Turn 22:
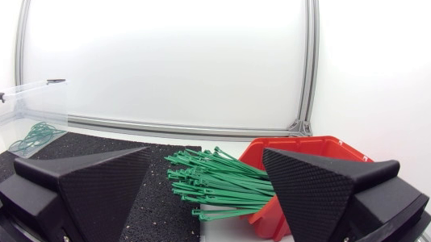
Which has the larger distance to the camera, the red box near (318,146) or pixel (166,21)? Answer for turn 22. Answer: pixel (166,21)
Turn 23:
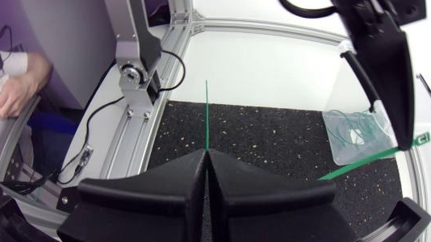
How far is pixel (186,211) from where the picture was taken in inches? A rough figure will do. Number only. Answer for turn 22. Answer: 11
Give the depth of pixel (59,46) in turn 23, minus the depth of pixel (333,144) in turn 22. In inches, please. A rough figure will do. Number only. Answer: 22
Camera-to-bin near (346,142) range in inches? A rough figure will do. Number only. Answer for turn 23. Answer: 11
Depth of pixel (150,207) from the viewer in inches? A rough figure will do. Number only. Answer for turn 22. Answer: 11
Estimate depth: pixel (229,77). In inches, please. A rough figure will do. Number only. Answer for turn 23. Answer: 18
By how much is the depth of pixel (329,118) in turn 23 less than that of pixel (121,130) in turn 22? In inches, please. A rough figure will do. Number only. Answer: 10
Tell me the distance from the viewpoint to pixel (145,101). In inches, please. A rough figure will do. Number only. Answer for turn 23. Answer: 13
